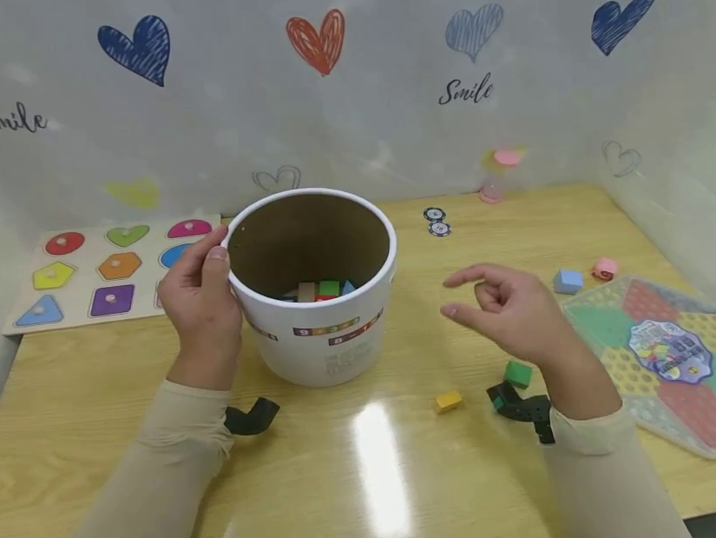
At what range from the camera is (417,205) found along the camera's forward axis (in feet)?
2.497

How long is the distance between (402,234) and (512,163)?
0.239m

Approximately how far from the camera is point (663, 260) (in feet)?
2.261

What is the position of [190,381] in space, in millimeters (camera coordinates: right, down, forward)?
(-159, 118, 388)

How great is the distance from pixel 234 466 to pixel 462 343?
32.8cm

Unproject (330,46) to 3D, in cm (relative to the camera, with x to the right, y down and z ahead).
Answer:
(-3.4, -30.7, 51.6)

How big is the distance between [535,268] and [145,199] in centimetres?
64.6

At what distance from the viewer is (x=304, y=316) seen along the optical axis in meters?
0.382

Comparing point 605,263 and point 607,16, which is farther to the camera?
point 605,263

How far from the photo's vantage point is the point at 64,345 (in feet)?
1.811

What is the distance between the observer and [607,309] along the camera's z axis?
0.596 m

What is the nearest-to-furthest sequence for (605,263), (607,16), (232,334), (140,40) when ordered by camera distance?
(232,334) < (140,40) < (607,16) < (605,263)

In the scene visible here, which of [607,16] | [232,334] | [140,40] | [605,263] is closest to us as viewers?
[232,334]

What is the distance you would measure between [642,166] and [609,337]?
1.132 feet

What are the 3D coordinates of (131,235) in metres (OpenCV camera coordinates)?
(-0.384, -0.062, 0.695)

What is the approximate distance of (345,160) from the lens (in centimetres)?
66.3

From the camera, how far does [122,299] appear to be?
1.993 feet

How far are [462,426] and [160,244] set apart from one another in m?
0.562

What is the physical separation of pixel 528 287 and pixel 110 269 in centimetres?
60.7

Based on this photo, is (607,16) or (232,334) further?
(607,16)

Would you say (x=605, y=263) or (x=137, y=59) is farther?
(x=605, y=263)

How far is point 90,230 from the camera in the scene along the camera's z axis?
2.287 ft

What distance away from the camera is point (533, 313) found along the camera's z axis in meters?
0.368
